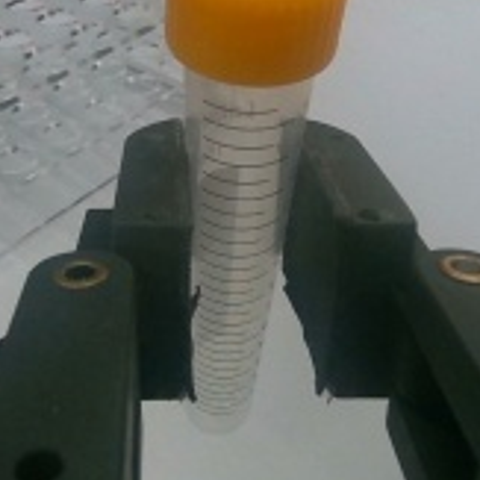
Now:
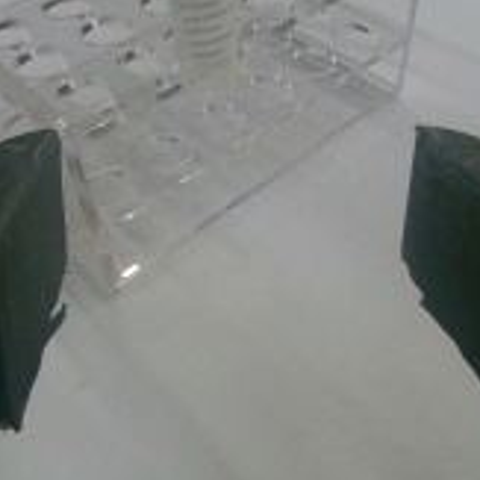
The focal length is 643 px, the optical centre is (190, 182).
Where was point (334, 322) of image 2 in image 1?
hidden
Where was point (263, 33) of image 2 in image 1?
[93, 62]
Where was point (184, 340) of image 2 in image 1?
hidden
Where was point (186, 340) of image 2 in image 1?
hidden
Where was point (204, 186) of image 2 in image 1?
[55, 189]
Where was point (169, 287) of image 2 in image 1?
[24, 269]
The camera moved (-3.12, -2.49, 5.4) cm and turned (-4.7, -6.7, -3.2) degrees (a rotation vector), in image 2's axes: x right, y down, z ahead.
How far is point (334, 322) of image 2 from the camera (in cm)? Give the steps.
Same point in image 1: hidden, so can't triangulate
Depth by eye ≈ 20.4 cm
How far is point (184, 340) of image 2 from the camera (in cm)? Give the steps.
Same point in image 1: hidden, so can't triangulate
Depth by eye ≈ 20.4 cm
